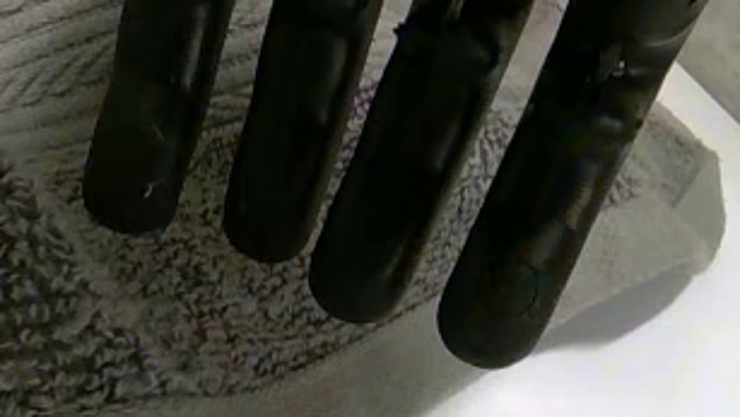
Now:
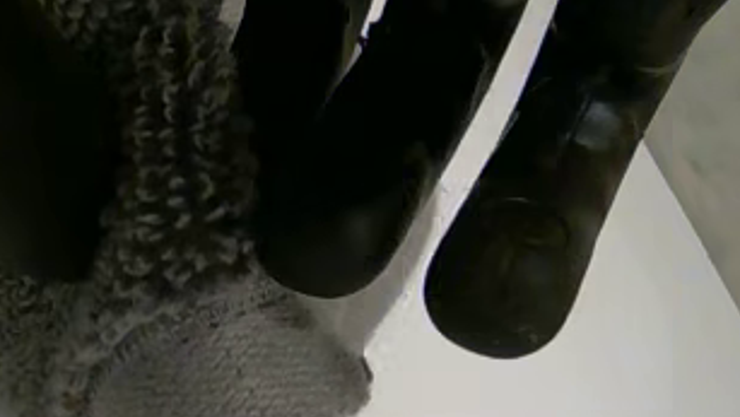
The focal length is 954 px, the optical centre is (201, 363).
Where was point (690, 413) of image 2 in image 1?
out of view
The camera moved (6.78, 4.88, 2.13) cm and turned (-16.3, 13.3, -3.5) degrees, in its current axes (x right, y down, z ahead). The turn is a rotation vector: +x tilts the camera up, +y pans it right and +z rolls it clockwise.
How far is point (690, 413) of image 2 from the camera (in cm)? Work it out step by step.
Same point in image 1: out of view, so can't triangulate
Depth by eye: about 43.3 cm
